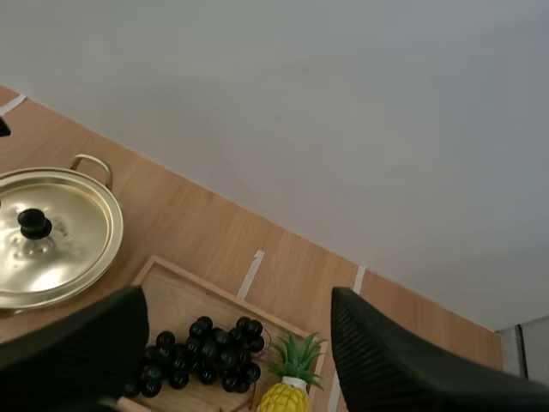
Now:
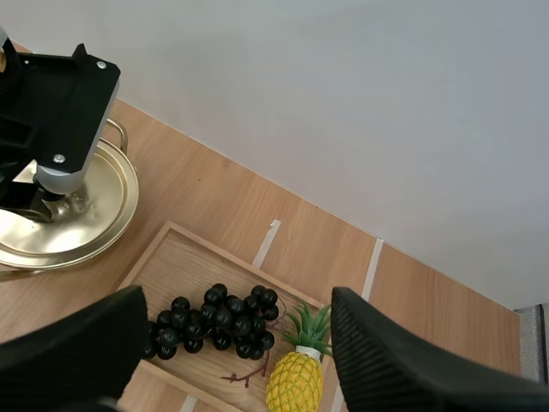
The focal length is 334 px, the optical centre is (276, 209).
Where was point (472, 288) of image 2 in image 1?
[453, 311]
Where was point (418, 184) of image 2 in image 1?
[393, 213]
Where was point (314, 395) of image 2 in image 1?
out of view
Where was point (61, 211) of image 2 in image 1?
[45, 249]
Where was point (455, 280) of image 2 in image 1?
[436, 304]
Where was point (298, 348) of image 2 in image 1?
[283, 378]
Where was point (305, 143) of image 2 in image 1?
[285, 176]
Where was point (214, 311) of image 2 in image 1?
[200, 344]
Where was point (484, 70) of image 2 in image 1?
[442, 109]
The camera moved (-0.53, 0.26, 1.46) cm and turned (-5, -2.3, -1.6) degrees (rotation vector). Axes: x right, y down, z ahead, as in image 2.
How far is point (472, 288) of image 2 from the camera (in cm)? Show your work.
Same point in image 1: (453, 311)
Lens distortion: small
Without the rotation = (453, 311) rotated by (5, 2.3, 1.6) degrees = (464, 287)
Parallax in x = 464 - 472 = -8 px, too small to triangulate
Depth by eye ~ 54.5 cm
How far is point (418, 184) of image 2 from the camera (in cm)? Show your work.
Same point in image 1: (393, 213)
Lens distortion: small
Without the rotation = (393, 213) rotated by (5, 2.3, 1.6) degrees = (409, 187)
Parallax in x = 409 - 418 = -9 px, too small to triangulate
Depth by eye ~ 41.5 cm
